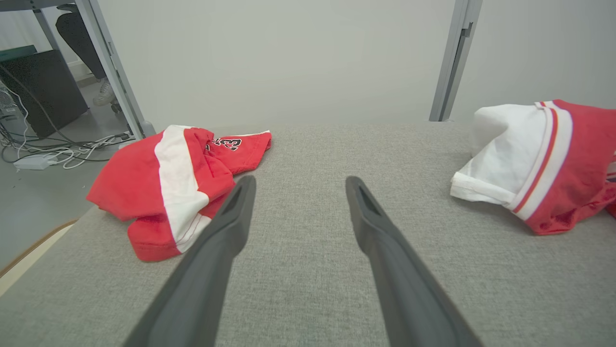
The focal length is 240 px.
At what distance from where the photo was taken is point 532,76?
61.1cm

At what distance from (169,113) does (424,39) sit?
2.781 ft

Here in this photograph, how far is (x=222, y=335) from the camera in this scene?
0.159 meters

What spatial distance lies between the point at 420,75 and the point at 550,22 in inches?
12.63

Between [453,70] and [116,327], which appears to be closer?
[116,327]

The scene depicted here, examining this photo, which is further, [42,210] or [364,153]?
[42,210]

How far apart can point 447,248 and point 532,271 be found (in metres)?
0.062

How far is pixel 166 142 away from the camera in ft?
0.922

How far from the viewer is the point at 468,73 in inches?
24.99

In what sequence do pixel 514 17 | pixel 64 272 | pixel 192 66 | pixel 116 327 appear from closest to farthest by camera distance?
pixel 116 327
pixel 64 272
pixel 514 17
pixel 192 66

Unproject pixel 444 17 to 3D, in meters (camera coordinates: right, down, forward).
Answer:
(0.342, -0.371, 0.566)

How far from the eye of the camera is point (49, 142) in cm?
131.7

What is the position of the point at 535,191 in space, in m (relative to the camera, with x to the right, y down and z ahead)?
(0.192, 0.020, 0.189)

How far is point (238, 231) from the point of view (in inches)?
3.16

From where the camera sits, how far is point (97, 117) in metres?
1.598

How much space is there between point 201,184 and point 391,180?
0.691 feet

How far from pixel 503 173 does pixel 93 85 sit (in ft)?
9.247

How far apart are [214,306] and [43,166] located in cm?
165.8

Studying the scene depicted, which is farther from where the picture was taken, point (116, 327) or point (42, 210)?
point (42, 210)

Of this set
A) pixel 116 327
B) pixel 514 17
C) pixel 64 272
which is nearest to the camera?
pixel 116 327

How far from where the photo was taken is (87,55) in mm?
1408

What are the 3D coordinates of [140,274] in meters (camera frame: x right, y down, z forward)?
(-0.146, 0.095, 0.202)

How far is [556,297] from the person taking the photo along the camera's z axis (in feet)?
0.516
